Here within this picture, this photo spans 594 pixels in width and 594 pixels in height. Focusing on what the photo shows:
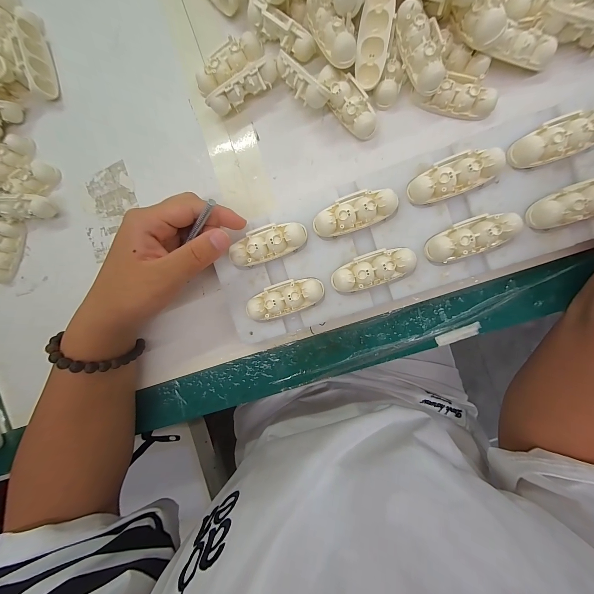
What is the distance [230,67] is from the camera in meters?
0.220

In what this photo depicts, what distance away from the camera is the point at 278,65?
0.691 ft

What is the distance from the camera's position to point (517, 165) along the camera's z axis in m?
0.187

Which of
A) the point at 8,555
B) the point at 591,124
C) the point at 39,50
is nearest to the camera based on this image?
the point at 591,124

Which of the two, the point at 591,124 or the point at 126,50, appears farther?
the point at 126,50

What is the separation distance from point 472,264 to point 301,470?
0.216m

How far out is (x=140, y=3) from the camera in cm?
22.7

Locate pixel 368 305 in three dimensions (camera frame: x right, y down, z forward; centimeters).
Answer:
(5.8, 0.7, 21.0)

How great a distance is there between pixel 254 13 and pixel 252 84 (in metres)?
0.055

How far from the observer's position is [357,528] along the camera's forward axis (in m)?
0.178

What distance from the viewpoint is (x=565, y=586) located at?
0.138 metres

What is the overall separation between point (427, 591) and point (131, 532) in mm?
238

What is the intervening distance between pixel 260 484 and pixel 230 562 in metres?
0.053

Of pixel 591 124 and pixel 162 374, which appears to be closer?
pixel 591 124

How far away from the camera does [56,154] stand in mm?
253

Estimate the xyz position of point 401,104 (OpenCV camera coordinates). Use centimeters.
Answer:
(8.7, -16.0, 21.5)

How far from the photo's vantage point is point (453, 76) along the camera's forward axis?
7.99 inches

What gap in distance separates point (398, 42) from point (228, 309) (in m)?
0.246

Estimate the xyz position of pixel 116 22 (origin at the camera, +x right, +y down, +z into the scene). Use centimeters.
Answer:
(-15.9, -24.2, 22.9)

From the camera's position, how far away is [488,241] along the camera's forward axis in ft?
0.610

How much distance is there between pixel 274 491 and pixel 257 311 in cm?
14.5

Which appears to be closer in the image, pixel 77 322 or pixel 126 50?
pixel 77 322

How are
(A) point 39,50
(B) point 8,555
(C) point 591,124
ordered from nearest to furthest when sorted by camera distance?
(C) point 591,124
(B) point 8,555
(A) point 39,50
